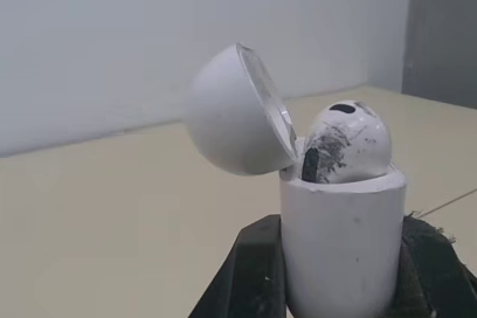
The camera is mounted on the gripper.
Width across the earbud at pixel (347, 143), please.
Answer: 1.4 centimetres
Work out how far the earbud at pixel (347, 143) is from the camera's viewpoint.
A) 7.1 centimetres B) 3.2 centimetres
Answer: A
